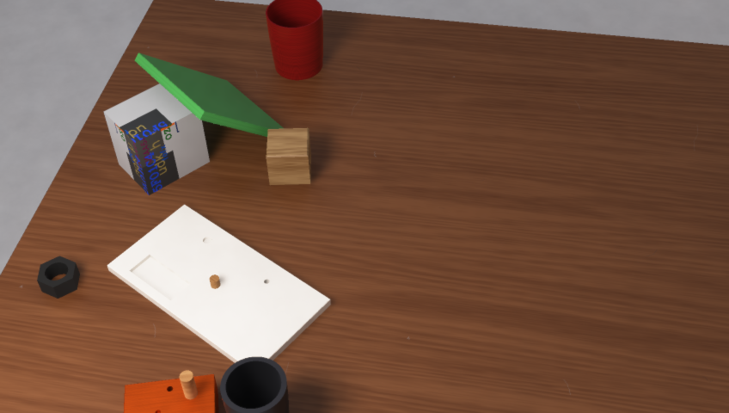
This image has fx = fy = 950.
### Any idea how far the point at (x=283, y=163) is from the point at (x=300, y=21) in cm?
22.1

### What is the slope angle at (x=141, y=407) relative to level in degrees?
0

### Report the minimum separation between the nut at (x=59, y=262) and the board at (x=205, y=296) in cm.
2.6

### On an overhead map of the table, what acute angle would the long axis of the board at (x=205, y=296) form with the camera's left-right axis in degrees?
39

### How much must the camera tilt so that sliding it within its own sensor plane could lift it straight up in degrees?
47

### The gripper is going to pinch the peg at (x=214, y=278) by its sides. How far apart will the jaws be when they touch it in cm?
0.9

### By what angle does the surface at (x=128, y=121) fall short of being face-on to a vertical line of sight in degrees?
0

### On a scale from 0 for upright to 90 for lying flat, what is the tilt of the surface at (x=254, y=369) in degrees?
1

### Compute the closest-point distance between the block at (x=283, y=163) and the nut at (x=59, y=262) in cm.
20.2

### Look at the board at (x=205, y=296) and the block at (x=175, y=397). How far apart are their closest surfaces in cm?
2.8

